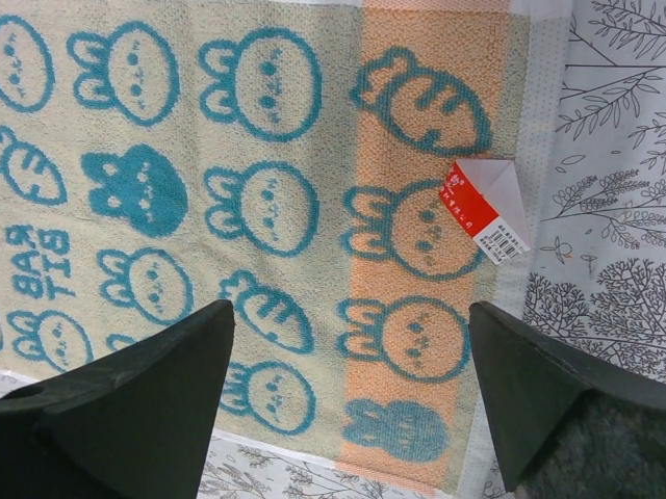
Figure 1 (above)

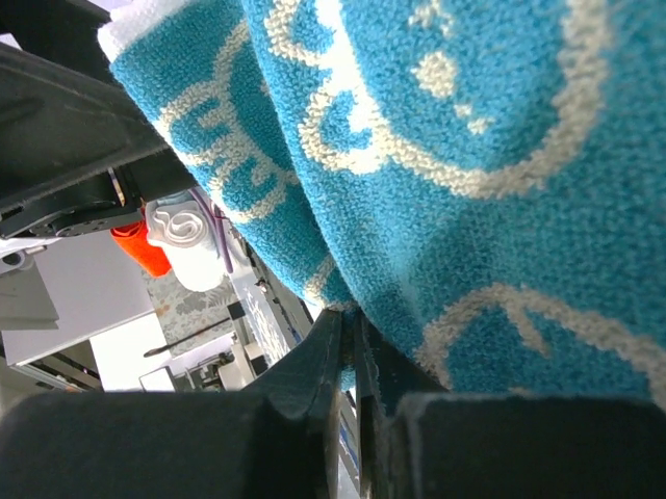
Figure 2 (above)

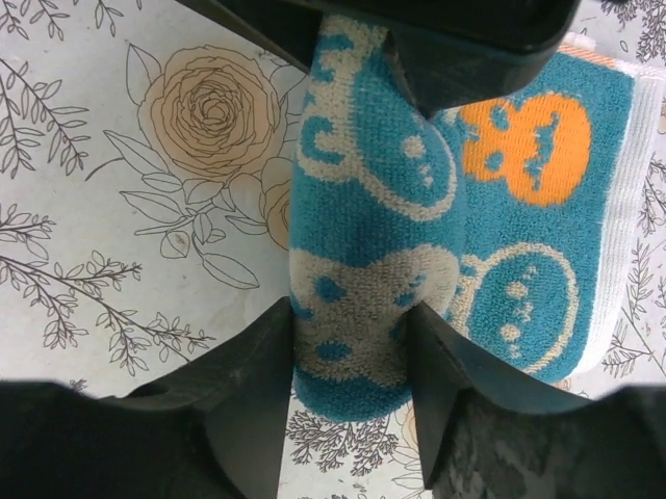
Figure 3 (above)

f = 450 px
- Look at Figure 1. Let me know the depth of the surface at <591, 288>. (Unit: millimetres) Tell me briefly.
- Looks like 200 millimetres.
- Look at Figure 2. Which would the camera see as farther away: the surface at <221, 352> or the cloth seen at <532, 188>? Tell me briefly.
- The surface at <221, 352>, I'd say.
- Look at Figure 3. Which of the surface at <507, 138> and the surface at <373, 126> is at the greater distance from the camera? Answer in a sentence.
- The surface at <507, 138> is the farther one.
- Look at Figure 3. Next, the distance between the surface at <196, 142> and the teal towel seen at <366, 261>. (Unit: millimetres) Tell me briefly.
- ~65 millimetres
